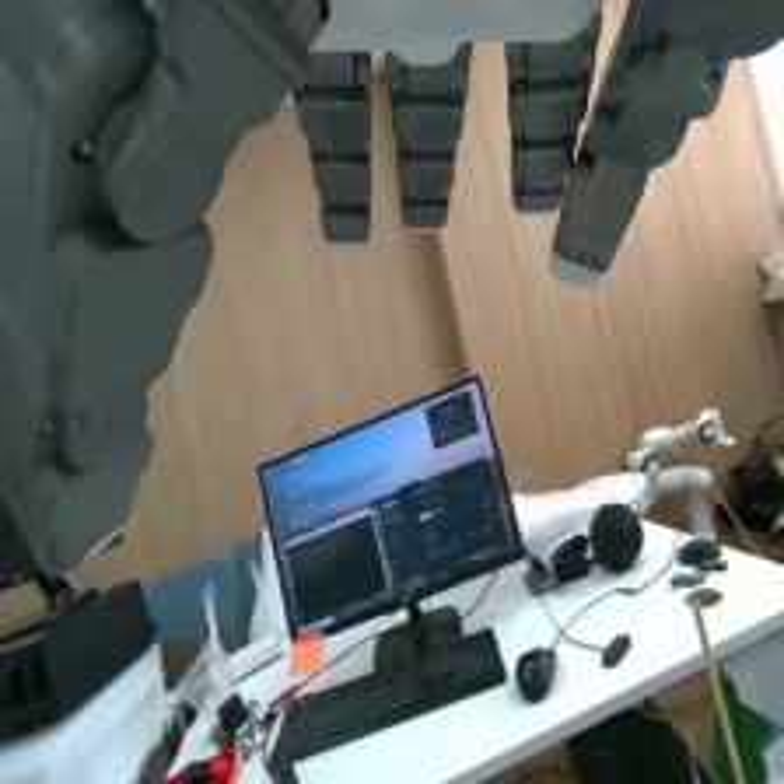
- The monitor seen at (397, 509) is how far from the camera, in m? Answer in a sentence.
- The monitor seen at (397, 509) is at a depth of 1.083 metres.
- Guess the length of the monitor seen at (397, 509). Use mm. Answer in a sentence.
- Tip to tip, the monitor seen at (397, 509) measures about 530 millimetres.
